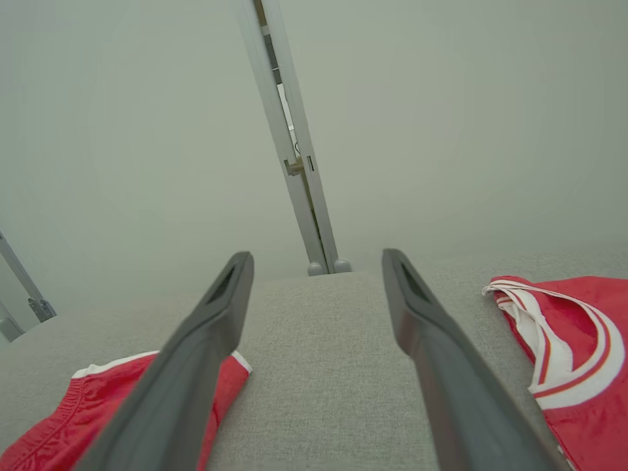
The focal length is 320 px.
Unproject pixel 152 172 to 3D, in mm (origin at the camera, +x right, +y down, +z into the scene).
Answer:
(-402, -157, 791)

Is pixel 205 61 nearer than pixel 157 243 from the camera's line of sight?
Yes

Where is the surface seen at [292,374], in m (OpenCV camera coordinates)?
(-0.021, 0.135, 0.313)

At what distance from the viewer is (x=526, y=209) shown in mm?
657

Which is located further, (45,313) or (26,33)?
(45,313)

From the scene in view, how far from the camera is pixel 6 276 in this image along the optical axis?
1015 millimetres

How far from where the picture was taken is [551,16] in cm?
52.2

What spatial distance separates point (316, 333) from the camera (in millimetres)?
360

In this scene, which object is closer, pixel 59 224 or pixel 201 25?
pixel 201 25

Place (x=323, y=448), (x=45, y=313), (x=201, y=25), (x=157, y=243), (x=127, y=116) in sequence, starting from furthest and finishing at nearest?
1. (x=45, y=313)
2. (x=157, y=243)
3. (x=127, y=116)
4. (x=201, y=25)
5. (x=323, y=448)

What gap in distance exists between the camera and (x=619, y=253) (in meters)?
0.386

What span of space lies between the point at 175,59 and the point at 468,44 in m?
0.573

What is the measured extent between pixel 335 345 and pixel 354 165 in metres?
0.447

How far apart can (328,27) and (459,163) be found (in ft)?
1.186

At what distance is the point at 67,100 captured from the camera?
75.3 cm

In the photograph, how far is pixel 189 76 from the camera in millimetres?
676

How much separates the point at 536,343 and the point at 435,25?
548 mm

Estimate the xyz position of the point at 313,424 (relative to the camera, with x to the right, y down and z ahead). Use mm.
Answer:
(0, 154, 261)

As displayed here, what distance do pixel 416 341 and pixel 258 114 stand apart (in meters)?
0.679

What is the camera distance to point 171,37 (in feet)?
2.130

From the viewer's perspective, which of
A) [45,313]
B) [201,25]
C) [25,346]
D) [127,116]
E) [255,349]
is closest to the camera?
[255,349]

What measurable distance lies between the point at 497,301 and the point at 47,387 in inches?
21.16

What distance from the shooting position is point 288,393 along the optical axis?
29.4 centimetres
